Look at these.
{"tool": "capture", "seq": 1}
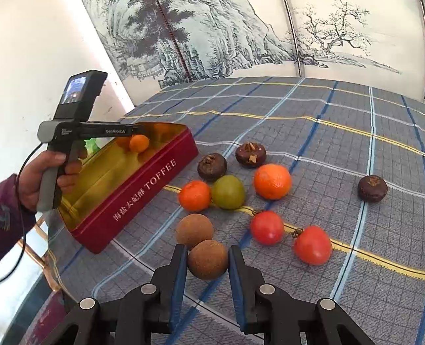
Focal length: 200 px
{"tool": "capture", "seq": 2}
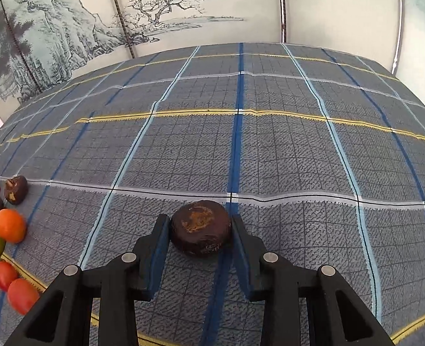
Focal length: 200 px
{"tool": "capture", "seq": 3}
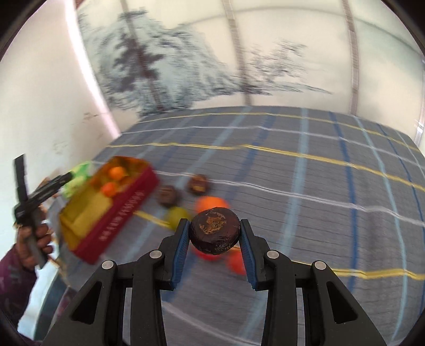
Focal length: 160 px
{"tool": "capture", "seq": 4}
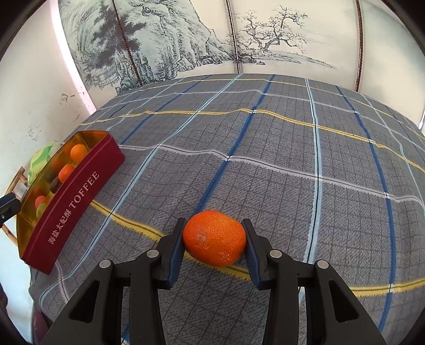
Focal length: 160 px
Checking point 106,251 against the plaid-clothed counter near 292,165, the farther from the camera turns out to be the plaid-clothed counter near 292,165.
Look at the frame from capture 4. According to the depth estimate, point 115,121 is 35 centimeters from the camera.
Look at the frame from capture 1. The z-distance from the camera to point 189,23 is 68 centimeters.
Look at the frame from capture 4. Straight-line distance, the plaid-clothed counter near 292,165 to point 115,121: 41 centimeters.
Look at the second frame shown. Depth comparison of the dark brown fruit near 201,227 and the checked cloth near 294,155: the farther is the checked cloth.
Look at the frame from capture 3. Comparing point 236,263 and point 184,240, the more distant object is point 236,263.
